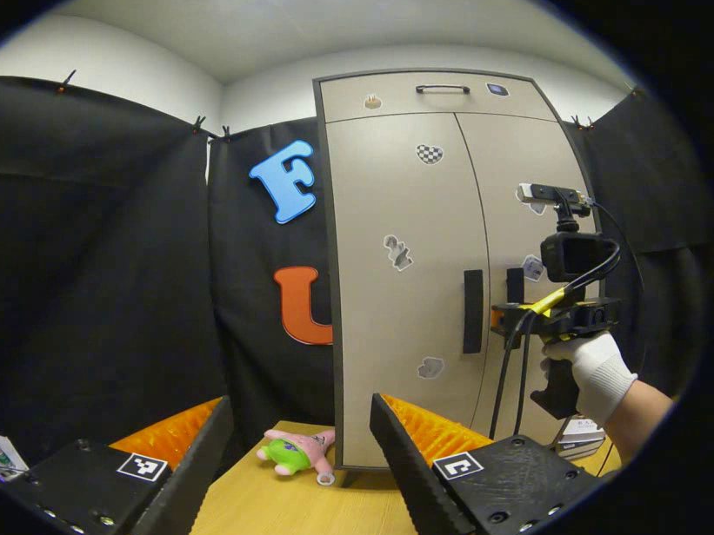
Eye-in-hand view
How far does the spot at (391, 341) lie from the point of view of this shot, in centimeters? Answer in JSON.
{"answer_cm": 46.9}
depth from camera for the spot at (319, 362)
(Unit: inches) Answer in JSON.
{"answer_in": 38.4}
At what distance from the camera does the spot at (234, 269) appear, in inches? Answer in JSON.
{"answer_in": 38.8}
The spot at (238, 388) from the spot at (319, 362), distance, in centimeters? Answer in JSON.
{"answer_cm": 40.7}
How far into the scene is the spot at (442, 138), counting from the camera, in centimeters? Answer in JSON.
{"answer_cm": 45.6}
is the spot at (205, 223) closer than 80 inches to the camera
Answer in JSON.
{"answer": true}
